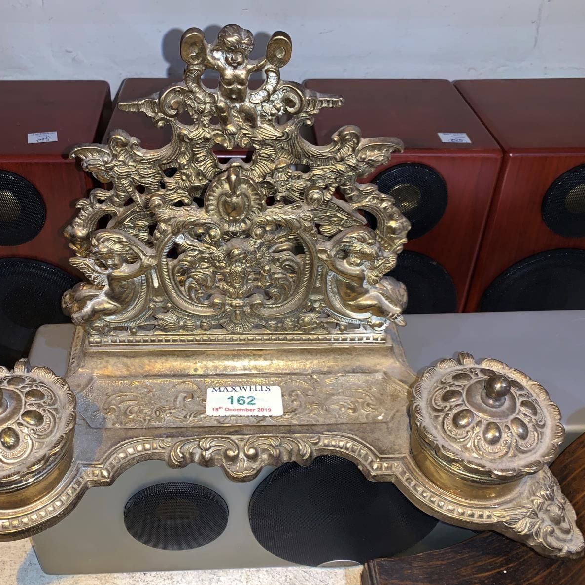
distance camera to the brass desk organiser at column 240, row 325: 0.506 meters
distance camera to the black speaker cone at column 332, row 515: 0.515 meters
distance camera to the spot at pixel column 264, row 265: 0.480 meters
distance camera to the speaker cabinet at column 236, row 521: 0.533 meters
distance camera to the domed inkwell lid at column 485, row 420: 0.452 meters
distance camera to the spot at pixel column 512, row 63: 0.686 meters
